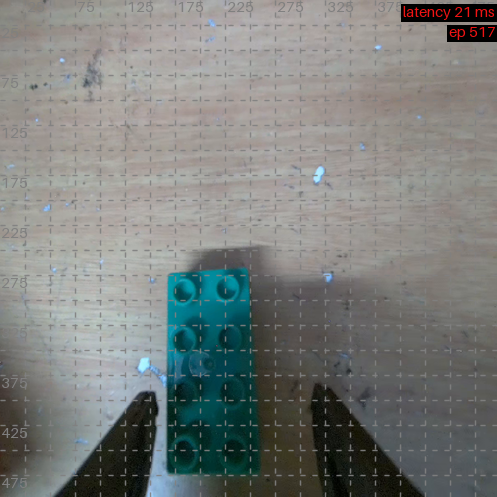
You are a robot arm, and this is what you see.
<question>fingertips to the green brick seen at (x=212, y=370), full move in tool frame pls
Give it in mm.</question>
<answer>5 to the left, 15 up, 1 forward</answer>
